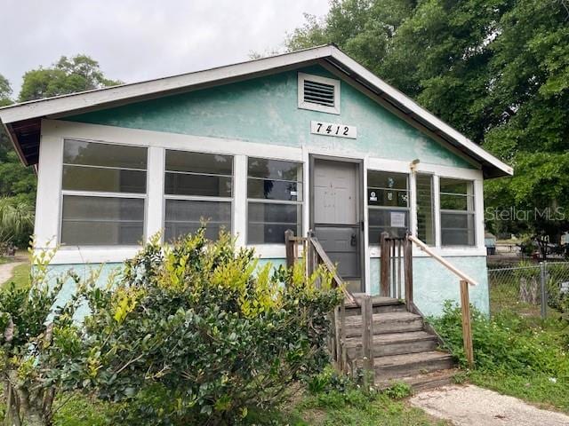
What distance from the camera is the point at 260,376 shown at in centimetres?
287

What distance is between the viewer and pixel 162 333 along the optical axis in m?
2.28

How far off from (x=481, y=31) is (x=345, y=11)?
8.65 m

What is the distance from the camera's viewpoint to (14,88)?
1470 inches

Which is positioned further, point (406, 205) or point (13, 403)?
point (406, 205)

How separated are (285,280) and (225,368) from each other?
0.80m

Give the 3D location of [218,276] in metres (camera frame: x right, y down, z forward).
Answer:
(-0.47, 0.45, 2.82)

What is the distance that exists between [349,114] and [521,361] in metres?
4.35

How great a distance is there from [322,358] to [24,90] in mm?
38310

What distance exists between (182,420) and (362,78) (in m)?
5.49

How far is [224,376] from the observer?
2434mm

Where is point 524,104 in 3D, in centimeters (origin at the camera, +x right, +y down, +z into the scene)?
(742, -336, 1220)

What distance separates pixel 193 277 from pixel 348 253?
3.91 meters

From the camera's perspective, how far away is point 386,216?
6.77 metres

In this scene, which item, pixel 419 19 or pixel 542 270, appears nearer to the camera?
pixel 542 270

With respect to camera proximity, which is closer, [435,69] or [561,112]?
[561,112]

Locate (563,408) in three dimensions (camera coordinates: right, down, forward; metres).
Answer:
(2.84, 2.00, 4.04)

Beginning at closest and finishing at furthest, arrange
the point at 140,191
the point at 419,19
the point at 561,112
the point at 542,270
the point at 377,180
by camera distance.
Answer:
1. the point at 140,191
2. the point at 377,180
3. the point at 542,270
4. the point at 561,112
5. the point at 419,19

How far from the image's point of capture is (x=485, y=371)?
4.93 metres

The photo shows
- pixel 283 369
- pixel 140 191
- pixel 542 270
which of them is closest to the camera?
pixel 283 369

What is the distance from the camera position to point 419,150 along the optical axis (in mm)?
7109

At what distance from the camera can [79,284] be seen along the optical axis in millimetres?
2836

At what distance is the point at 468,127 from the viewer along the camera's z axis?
47.3 feet
